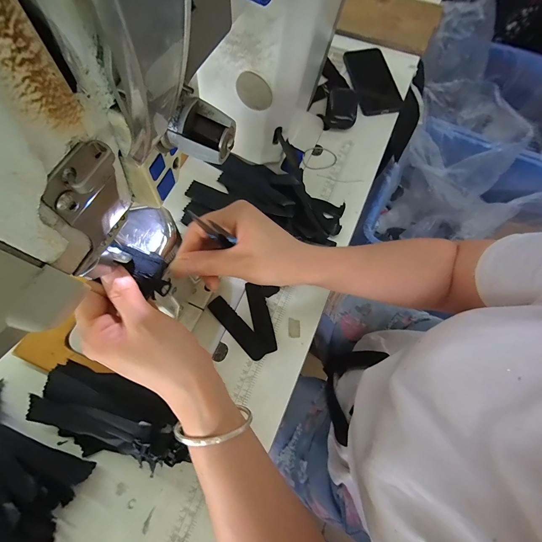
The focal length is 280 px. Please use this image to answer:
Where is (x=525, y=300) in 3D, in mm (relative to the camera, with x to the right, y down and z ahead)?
(223, 26, 249)

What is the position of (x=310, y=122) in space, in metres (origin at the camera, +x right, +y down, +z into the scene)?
(0.072, -0.267, 0.512)

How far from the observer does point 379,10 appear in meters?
0.63

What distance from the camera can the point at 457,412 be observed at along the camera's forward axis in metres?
0.22

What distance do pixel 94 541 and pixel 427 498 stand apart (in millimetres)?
362

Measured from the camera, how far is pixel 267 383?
37.1 cm

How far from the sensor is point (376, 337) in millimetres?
505

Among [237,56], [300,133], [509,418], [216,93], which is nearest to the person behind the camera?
[509,418]

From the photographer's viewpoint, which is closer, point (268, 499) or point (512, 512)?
point (512, 512)

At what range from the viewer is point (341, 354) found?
0.55 meters

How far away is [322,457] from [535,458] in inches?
14.06

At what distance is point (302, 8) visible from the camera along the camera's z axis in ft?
0.84

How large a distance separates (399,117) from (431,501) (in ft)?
1.91

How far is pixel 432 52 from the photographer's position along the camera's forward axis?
71.3cm

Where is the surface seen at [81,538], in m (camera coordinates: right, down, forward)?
(-0.213, 0.300, 0.320)

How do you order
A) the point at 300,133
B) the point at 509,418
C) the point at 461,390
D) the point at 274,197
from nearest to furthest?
1. the point at 509,418
2. the point at 461,390
3. the point at 274,197
4. the point at 300,133

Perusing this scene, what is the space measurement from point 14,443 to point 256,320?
30.7 cm

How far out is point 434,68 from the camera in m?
0.74

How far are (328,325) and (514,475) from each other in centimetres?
39.8

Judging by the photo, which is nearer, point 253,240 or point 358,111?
point 253,240

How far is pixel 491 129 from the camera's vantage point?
37.85 inches

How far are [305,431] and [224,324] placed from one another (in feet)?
0.84

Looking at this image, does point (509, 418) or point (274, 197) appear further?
point (274, 197)
